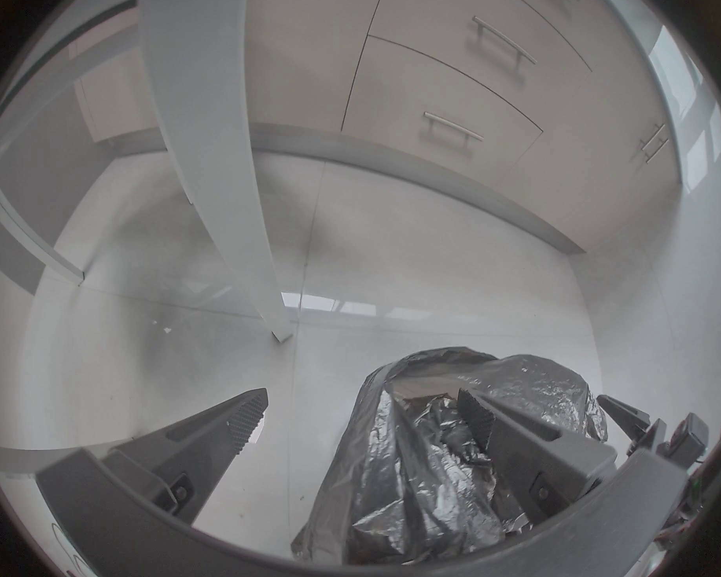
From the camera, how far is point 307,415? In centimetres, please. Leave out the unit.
26.4
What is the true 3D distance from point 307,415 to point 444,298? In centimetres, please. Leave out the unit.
35.1
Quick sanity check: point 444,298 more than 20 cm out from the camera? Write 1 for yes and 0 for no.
1
